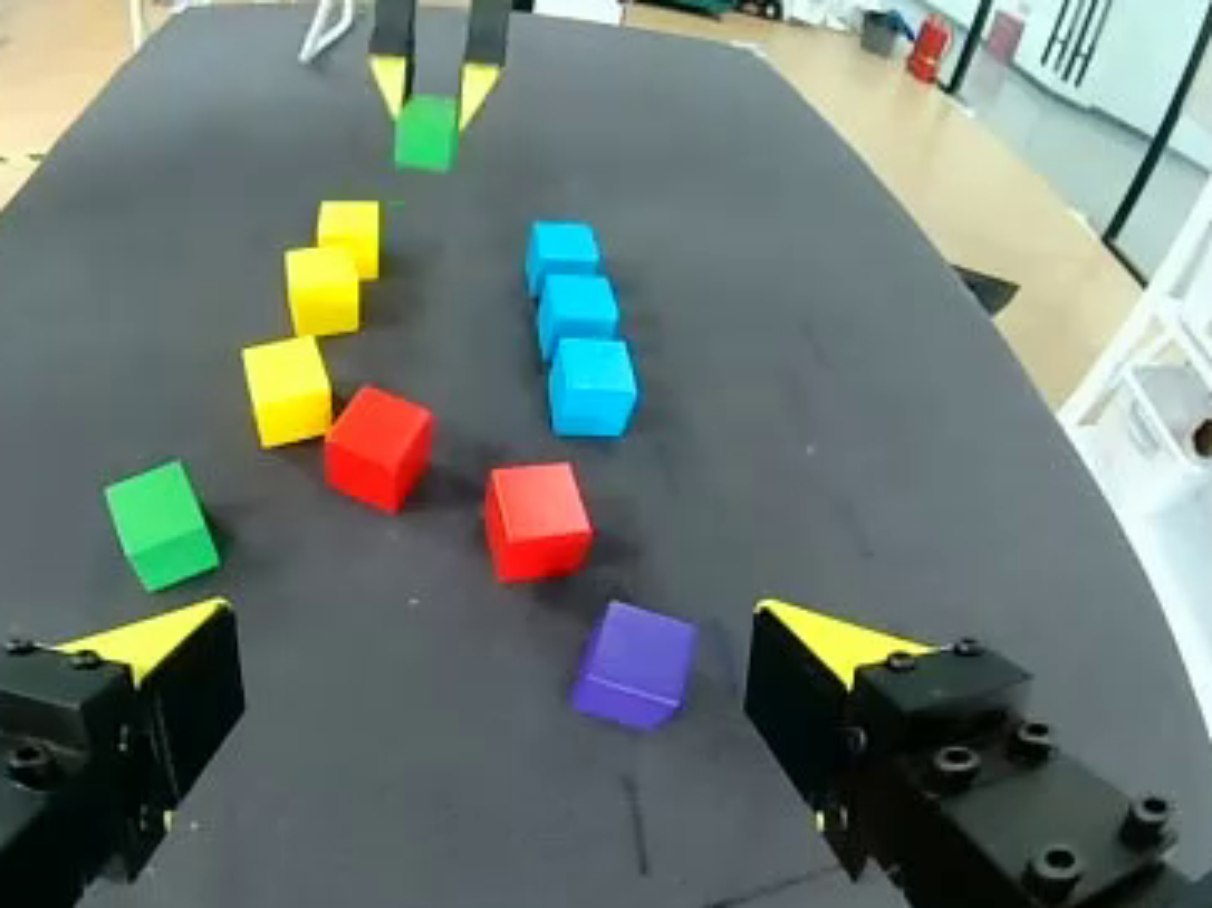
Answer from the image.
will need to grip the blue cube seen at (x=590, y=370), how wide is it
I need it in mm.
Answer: approx. 34mm
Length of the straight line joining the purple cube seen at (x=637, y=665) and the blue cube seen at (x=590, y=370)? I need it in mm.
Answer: approx. 128mm
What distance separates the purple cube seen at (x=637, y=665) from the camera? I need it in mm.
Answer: approx. 200mm
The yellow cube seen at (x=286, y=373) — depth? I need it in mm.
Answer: approx. 265mm
